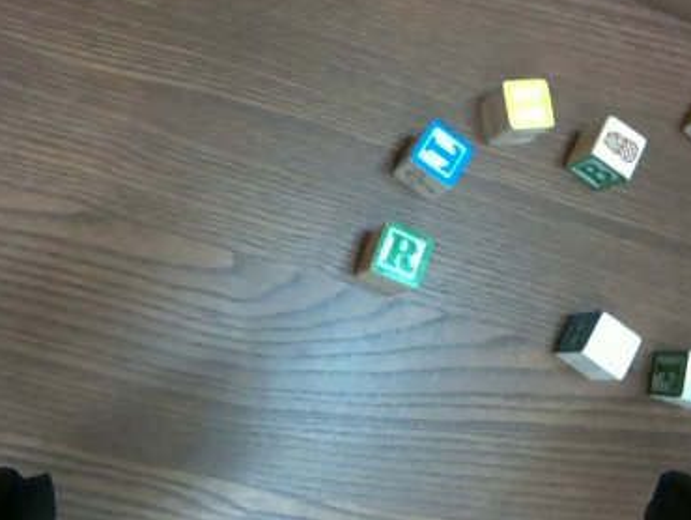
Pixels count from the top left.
Which of the green-edged cube at (398, 251) or the blue-lettered cube at (436, 161) survives longer if the picture is cropped upward from its bottom?
A. the green-edged cube
B. the blue-lettered cube
B
Would it be wrong to say the yellow cube at (518, 105) is in the right half of the picture?
A. no
B. yes
A
Would moving the yellow cube at (518, 105) leftward in the camera view bring it horizontally closer to the green-edged cube at (398, 251)?
A. yes
B. no
A
From the camera's view, to sweep the green-edged cube at (398, 251) away from the gripper, do you sweep to the right?
A. yes
B. no
A
